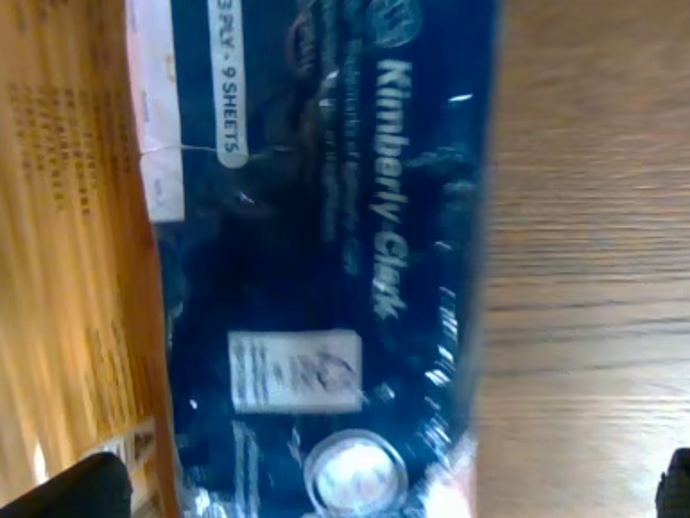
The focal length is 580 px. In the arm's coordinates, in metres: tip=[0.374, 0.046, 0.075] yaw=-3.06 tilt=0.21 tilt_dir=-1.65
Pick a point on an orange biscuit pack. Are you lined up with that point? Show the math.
Orange biscuit pack: pixel (9, 242)
Where the gripper would land: (403, 321)
Offset right in the picture ≈ -0.074 m
Offset up in the picture ≈ 0.035 m
Picture right, in the arm's axes = (cos(yaw), sin(yaw)) = (cos(-3.06), sin(-3.06)) = (-0.997, -0.082)
Picture up, in the arm's axes = (-sin(yaw), cos(yaw)) = (0.082, -0.997)
Move = offset right × picture right + offset up × picture up = -0.074 × (-0.997, -0.082) + 0.035 × (0.082, -0.997) = (0.077, -0.029) m
New position = tip + move = (0.374, 0.046) + (0.077, -0.029) = (0.451, 0.017) m
Distance to move = √(0.077² + (-0.029)²) = 0.082 m
Lined up (within 0.02 m)? 0.082 ≥ 0.02, so no
